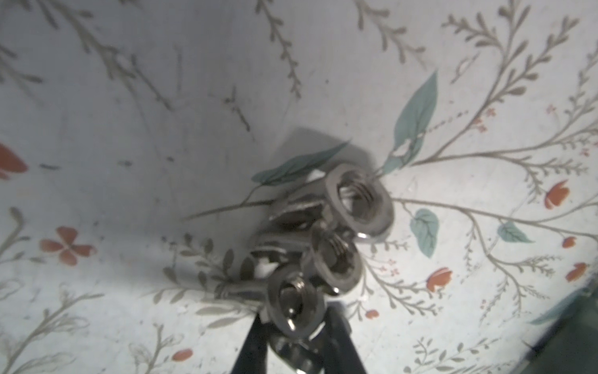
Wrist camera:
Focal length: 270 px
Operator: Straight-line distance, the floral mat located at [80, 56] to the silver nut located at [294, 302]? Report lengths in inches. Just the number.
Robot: 3.1
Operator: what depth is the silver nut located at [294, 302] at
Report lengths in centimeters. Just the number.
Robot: 8.4
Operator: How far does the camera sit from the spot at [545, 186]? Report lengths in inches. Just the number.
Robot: 3.9
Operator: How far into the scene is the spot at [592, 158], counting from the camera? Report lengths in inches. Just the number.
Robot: 3.9
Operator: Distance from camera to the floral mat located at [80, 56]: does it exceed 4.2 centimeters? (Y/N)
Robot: Y
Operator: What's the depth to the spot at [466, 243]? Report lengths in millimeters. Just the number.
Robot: 106
